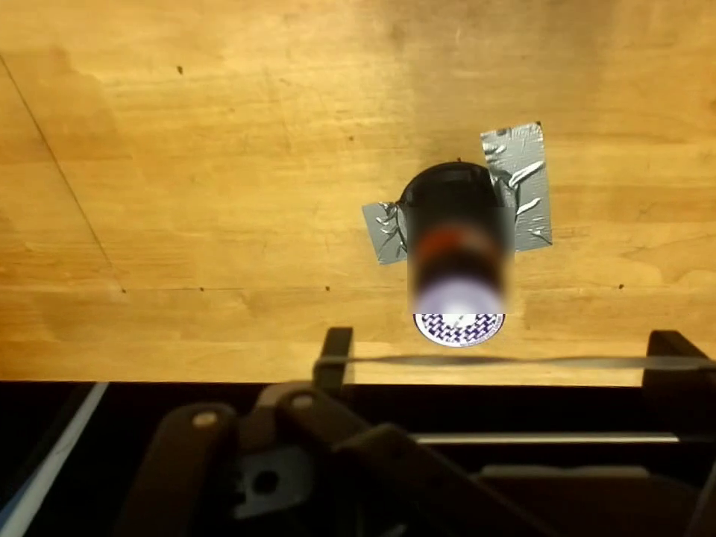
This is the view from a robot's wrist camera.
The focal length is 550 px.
Input: Which has the lower depth value, pixel [50, 288] or the cup at [451, 186]?
Output: the cup at [451, 186]
Input: What's the range from the camera to pixel [592, 235]? [cm]
Output: roughly 49.5 centimeters
Input: What's the distance to pixel [374, 170] from the camera position? [cm]
Output: roughly 48.3 centimeters
Input: What's the distance from my viewpoint to pixel [561, 46]? [cm]
Output: roughly 39.7 centimeters
Input: Guess how far pixel [512, 98] is from the lens. [cm]
Output: roughly 42.6 centimeters
